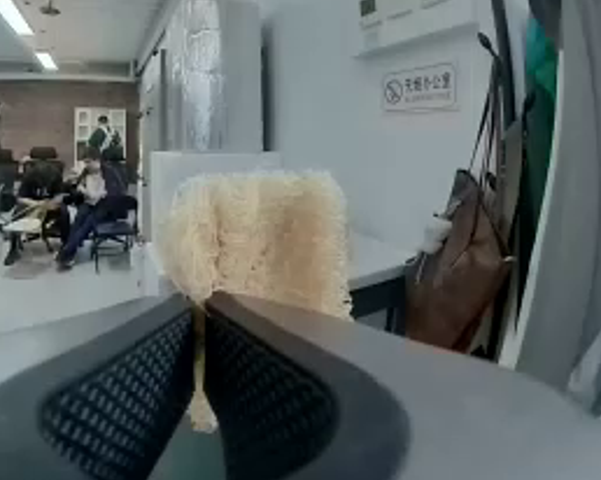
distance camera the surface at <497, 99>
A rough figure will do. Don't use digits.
six hundred fifty-two millimetres

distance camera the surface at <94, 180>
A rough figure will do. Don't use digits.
three thousand three hundred millimetres

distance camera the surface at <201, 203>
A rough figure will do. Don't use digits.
one hundred twelve millimetres

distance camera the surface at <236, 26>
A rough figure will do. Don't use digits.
one thousand two hundred ninety-one millimetres

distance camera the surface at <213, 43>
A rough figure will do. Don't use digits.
one thousand two hundred fifty-nine millimetres

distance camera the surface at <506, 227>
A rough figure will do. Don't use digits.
six hundred fifteen millimetres

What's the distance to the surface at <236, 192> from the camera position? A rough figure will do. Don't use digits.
one hundred fifteen millimetres

